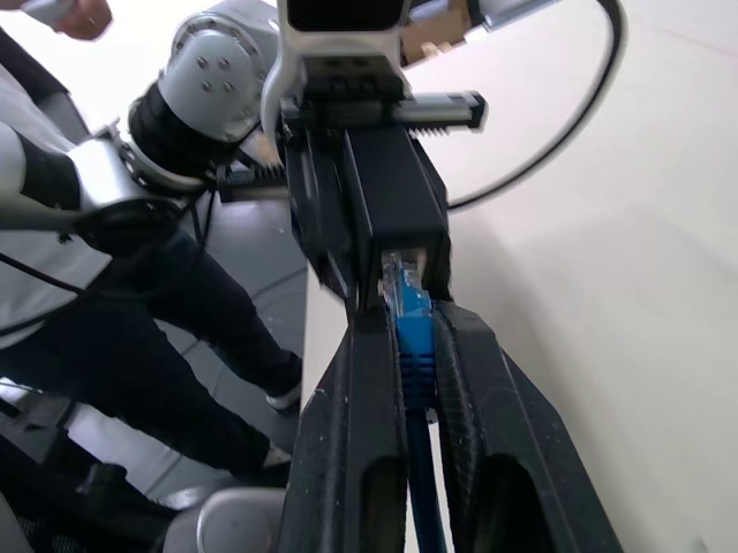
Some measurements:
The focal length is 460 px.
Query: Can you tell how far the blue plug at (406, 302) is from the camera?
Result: Roughly 9.2 cm.
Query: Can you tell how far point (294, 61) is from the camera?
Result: Roughly 15.8 cm.
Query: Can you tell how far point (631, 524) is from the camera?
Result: Roughly 18.7 cm.
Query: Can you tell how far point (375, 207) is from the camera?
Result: Roughly 11.3 cm.
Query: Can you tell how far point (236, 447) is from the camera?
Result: Roughly 91.3 cm.
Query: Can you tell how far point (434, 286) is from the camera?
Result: Roughly 12.0 cm.
